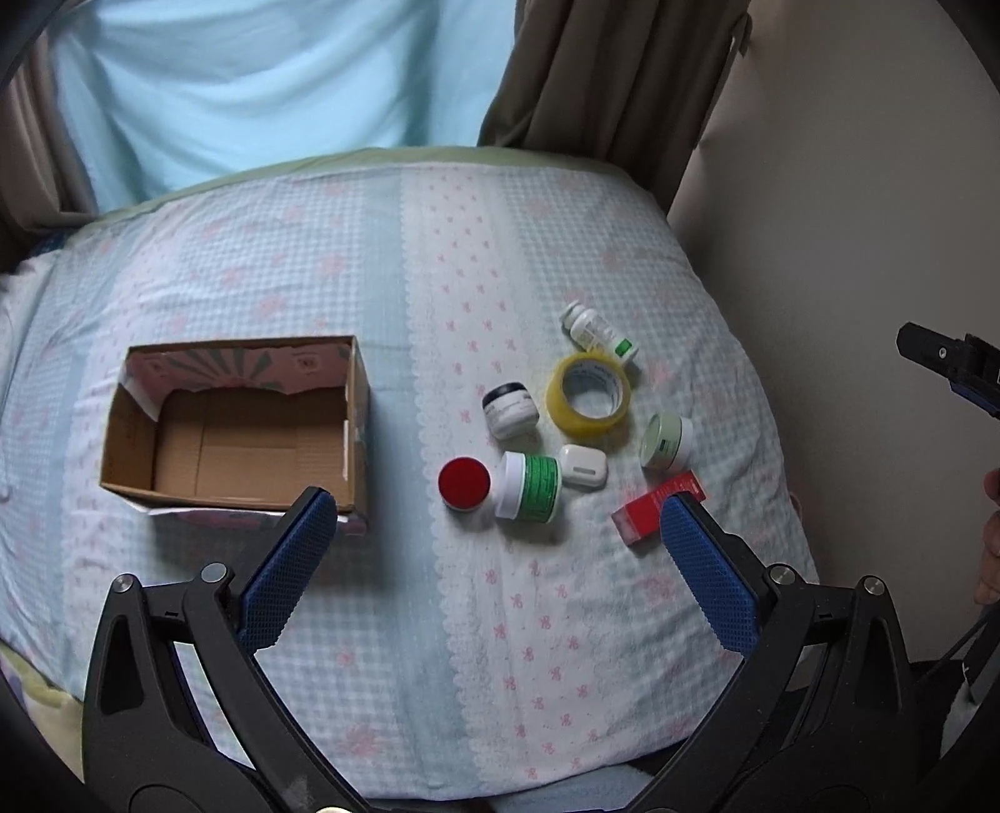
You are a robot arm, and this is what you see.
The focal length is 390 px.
**If a lidar swept both from the same distance, which of the red round lid or the yellow tape roll would it hit with more beams?**
the yellow tape roll

**Trimming one side off the image so that the part of the cardboard box seen at <220, 433> is cut out, which side goes, the left or right?**
left

**Would you be wrong to say the cardboard box seen at <220, 433> is in neither the centre nor the right of the picture?**
no

